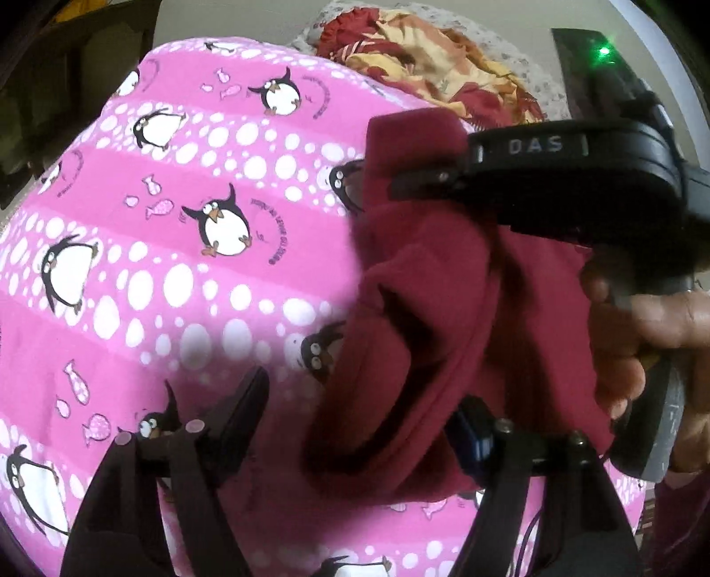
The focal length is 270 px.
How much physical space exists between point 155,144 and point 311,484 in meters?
0.260

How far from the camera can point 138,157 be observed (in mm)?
143

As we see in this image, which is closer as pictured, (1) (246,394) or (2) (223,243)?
(1) (246,394)

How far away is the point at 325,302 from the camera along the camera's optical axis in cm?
16.4

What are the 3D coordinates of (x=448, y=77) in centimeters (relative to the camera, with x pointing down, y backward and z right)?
(-54.1, -47.4, 23.9)

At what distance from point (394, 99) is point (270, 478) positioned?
323 millimetres

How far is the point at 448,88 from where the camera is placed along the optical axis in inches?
19.25

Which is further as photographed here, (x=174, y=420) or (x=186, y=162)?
(x=186, y=162)

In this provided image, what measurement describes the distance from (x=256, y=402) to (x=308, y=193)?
0.514 ft

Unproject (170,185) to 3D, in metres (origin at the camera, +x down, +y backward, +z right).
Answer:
(-0.079, -0.149, -0.128)

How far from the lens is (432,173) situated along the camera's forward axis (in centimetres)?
11.7

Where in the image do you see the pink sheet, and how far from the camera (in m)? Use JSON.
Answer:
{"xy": [187, 284], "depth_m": 0.133}

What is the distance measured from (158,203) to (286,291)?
0.109 metres

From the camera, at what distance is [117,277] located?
114mm

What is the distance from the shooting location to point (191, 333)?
124 millimetres

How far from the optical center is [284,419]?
123 mm

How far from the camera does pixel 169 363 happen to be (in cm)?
11.3

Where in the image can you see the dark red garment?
(426, 320)
